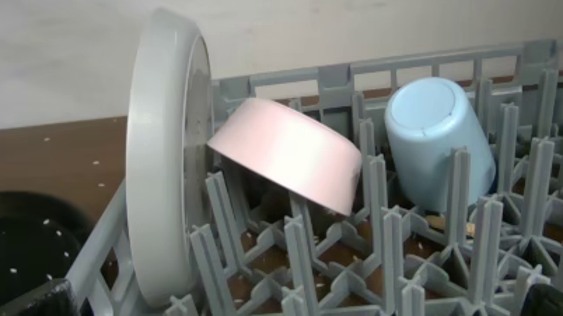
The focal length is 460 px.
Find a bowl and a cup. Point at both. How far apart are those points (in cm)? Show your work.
Bowl: pixel (290, 154), depth ≈ 29.1 cm
Cup: pixel (437, 140), depth ≈ 29.9 cm
Gap in the image plane ≈ 9.7 cm
Depth gap = 29.9 - 29.1 = 0.8 cm
Straight-line distance = √(gap in the image plane² + depth gap²) = √(9.7² + 0.8²) = 9.7 cm
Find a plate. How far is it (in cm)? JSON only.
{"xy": [164, 154], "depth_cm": 23.4}
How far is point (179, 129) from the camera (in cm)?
24.2
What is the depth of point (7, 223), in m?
0.442
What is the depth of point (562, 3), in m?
0.566
